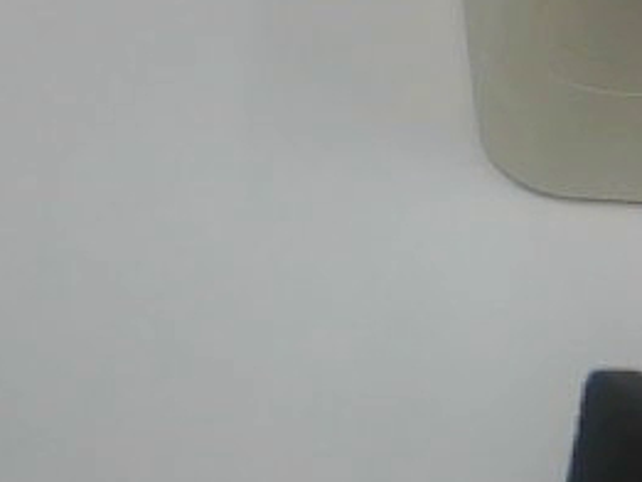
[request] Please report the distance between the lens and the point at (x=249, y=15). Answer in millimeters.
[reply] About 506 mm
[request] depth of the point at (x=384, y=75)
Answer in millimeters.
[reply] About 492 mm
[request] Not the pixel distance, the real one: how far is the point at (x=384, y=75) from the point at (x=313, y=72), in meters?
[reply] About 0.029 m
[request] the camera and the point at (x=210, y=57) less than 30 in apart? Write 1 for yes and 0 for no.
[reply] 1
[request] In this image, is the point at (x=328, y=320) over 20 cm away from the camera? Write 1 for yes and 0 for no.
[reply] 1
